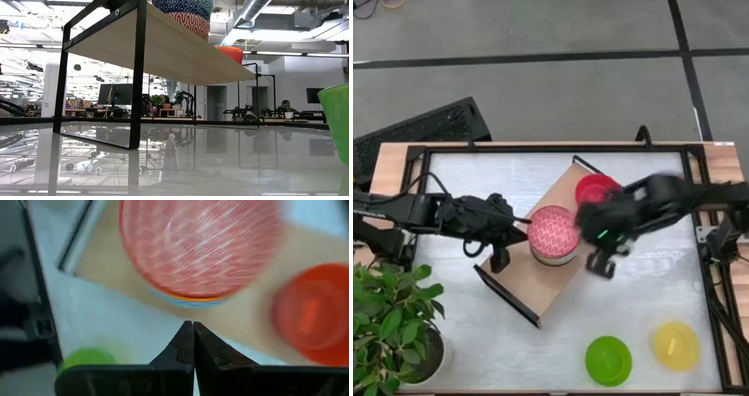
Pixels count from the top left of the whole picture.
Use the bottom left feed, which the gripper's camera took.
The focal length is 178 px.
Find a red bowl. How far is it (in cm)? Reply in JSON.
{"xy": [311, 316], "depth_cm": 24.2}
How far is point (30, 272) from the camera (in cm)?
41.8
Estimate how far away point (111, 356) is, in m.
0.404
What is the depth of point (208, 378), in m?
0.068
